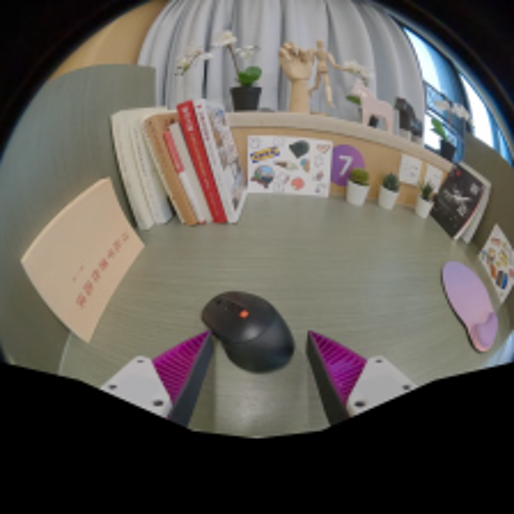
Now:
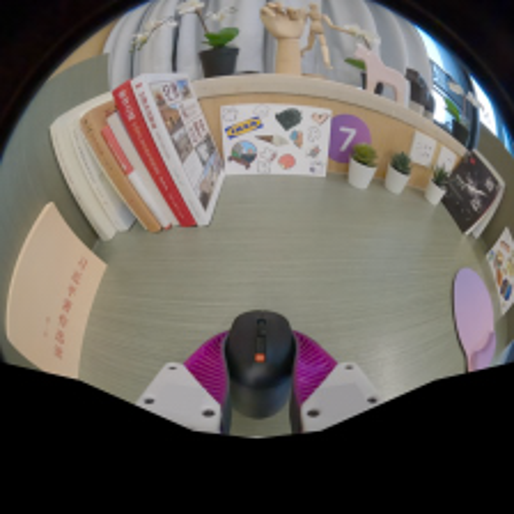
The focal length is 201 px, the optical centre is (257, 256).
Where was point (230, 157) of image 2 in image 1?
[253, 177]
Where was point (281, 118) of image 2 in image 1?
[293, 148]
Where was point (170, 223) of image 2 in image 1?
[205, 219]
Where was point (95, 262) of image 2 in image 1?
[134, 240]
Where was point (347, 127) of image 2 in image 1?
[345, 155]
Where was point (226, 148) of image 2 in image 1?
[249, 170]
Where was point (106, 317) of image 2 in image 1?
[140, 281]
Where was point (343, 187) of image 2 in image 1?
[342, 204]
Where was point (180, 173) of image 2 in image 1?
[221, 177]
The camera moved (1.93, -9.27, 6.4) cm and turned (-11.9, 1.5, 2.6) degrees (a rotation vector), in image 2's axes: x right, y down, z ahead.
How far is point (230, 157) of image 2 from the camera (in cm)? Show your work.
In image 1: (253, 177)
Lens distortion: too large to triangulate
Estimated depth: about 36.4 cm
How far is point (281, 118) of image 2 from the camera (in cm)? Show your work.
In image 1: (293, 148)
Lens distortion: too large to triangulate
Estimated depth: about 30.8 cm
